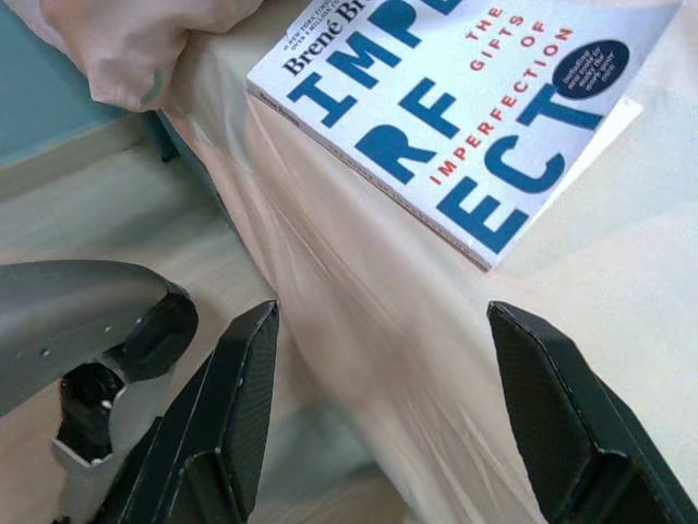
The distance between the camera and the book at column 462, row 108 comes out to 246 millimetres.
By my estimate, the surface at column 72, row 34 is 267 millimetres from the camera.
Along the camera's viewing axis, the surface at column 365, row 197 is 244 millimetres out.
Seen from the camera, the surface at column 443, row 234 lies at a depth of 223 millimetres.
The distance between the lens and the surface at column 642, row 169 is 239 millimetres.
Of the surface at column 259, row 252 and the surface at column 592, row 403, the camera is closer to the surface at column 592, row 403.
